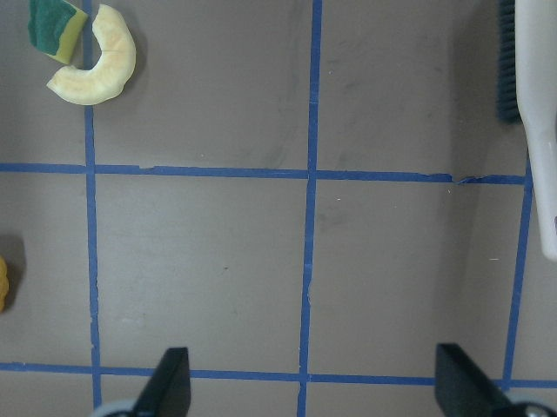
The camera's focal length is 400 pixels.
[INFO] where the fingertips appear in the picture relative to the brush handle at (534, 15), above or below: below
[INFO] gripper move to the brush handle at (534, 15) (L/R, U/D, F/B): 222 mm right, then 217 mm up, then 228 mm forward
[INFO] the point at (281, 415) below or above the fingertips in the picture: below
